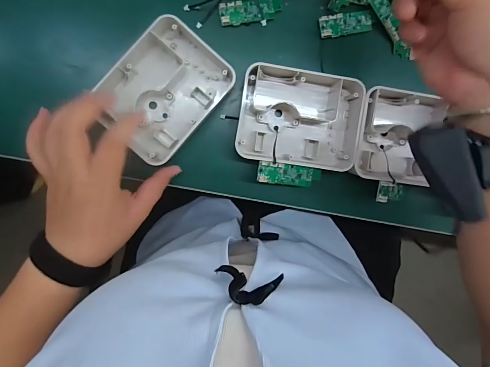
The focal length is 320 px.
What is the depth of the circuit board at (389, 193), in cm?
35.3
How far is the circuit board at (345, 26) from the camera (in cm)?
37.1
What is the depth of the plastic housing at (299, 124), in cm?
35.3
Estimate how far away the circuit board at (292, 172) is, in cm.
34.5
